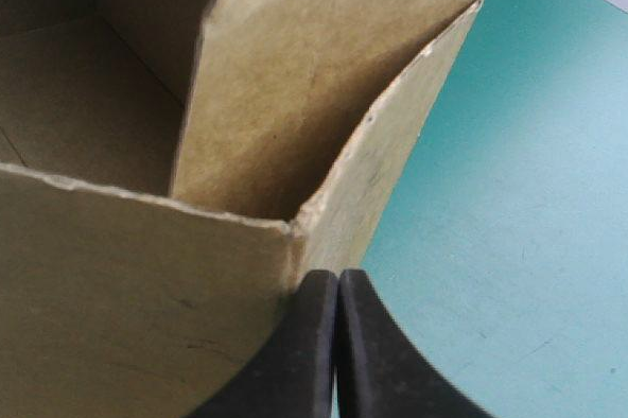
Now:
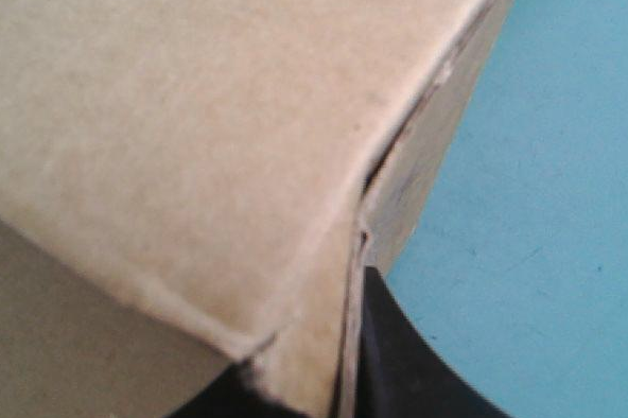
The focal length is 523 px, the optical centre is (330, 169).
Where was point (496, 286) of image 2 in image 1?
[510, 376]
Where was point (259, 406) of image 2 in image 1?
on the gripper
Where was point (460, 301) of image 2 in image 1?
[472, 388]
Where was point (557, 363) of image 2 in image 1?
out of view
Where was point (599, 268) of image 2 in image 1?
[613, 370]
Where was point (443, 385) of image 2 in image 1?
on the gripper
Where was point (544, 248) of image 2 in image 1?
[556, 341]
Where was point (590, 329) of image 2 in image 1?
out of view
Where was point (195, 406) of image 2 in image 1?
on the gripper
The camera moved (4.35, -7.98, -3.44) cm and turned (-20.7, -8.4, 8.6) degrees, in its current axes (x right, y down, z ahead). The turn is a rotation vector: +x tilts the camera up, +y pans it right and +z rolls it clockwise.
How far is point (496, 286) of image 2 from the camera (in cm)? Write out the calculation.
Match in image 1: (510, 376)
Lens distortion: small
Without the rotation = (510, 376) rotated by (20.7, 8.4, -8.6) degrees = (602, 150)
Disparity in y = 150 - 286 = -136 px
Pixels from centre = 150 - 169 = -19 px
Depth = (focal length * move down - pixels from centre * move ahead) / disparity = (523 * (-7.98) - (-19) * (-3.44)) / (-136) = (-4173.54 - 65.36) / (-136) = -4238.9 / (-136) = 31.2 cm
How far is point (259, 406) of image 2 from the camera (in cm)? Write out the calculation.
Match in image 1: it moves with the camera, so can't triangulate
Estimated depth ~ 6.8 cm
